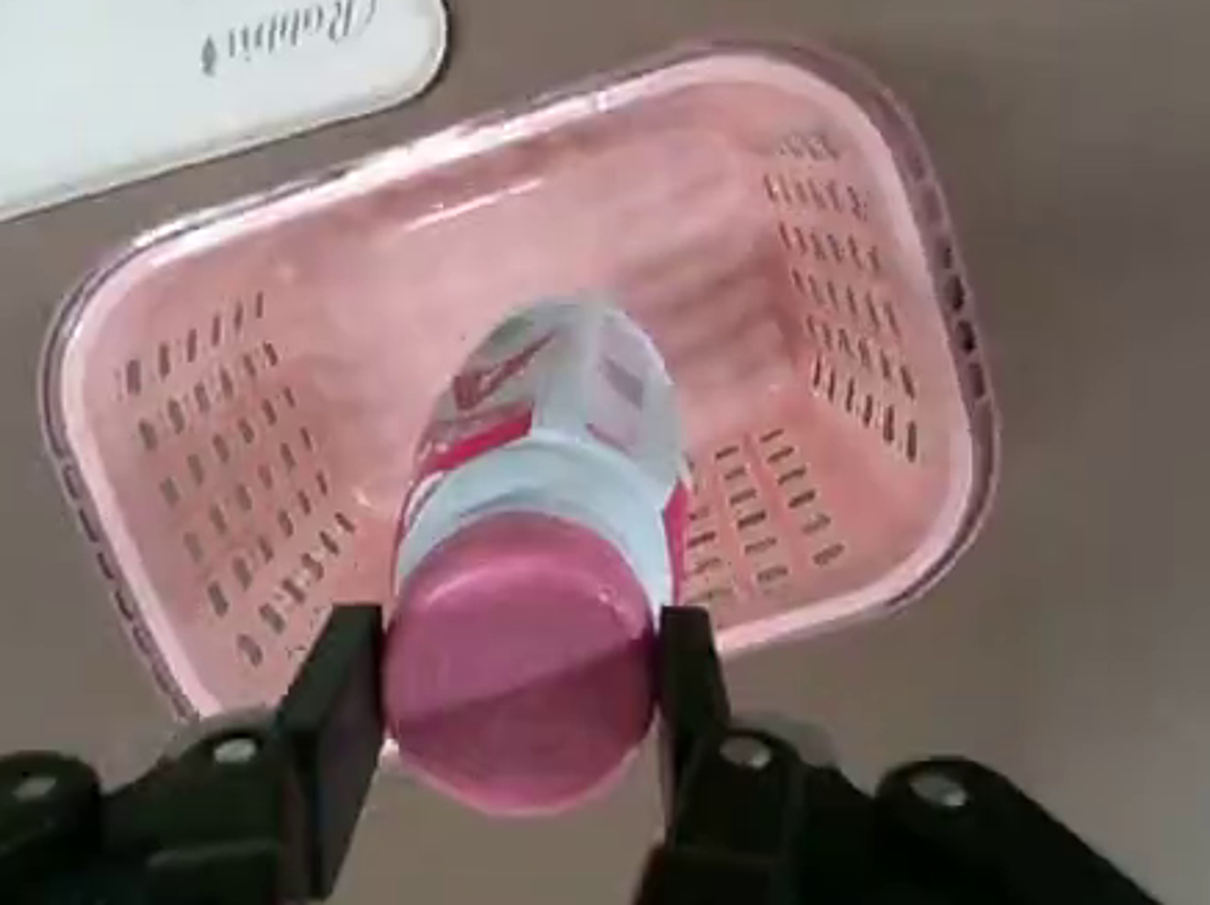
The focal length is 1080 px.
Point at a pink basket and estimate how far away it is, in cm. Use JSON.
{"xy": [247, 372], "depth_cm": 47.1}
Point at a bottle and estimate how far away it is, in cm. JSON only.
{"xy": [535, 574], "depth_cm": 14.3}
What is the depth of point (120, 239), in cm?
51.1
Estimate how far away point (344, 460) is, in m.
0.524
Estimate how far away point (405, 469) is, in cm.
52.9
